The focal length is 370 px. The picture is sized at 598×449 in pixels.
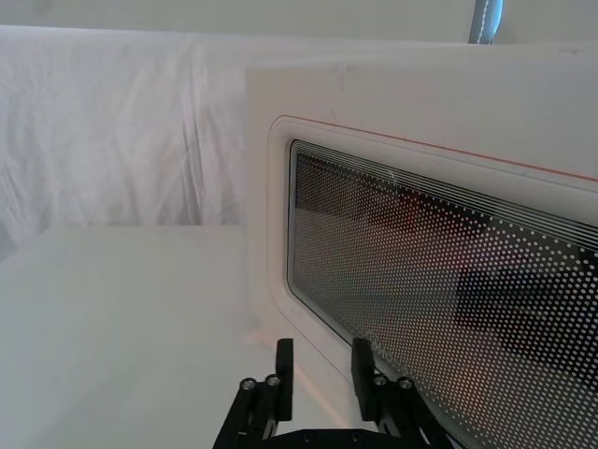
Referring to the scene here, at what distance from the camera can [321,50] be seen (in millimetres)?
614

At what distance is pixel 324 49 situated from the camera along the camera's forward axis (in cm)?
61.3

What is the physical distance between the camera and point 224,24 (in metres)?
0.785

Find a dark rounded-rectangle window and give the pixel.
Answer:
[438, 289]

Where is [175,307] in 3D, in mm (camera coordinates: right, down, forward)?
(-140, 91, 409)

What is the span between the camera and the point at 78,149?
0.625 meters

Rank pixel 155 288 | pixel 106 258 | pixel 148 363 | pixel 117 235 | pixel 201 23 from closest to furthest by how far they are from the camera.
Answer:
pixel 148 363, pixel 155 288, pixel 106 258, pixel 117 235, pixel 201 23

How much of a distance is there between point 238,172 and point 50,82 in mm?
327

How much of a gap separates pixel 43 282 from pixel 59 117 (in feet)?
1.004

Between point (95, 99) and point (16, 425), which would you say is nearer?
point (16, 425)

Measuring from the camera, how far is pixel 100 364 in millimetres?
326

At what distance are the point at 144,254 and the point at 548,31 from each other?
3.353ft

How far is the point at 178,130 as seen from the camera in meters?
0.632

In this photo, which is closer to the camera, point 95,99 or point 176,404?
point 176,404

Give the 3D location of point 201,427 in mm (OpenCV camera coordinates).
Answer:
(-74, 149, 270)

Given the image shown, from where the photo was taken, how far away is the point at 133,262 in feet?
1.640

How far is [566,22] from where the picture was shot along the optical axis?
2.870 feet

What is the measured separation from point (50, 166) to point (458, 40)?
89.5 centimetres
